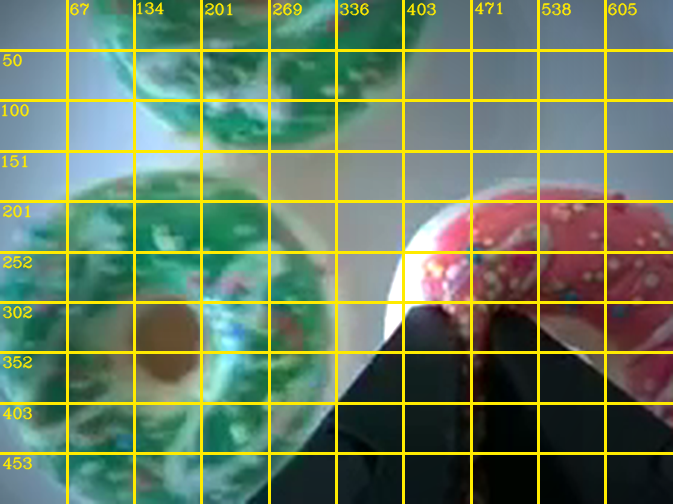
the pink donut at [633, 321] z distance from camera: 105 millimetres
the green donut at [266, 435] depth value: 128 millimetres
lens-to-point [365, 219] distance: 139 millimetres
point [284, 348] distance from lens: 127 millimetres
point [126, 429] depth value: 131 millimetres
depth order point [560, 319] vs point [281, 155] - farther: point [281, 155]
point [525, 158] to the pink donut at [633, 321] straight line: 37 millimetres
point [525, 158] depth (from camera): 135 millimetres
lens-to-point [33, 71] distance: 148 millimetres
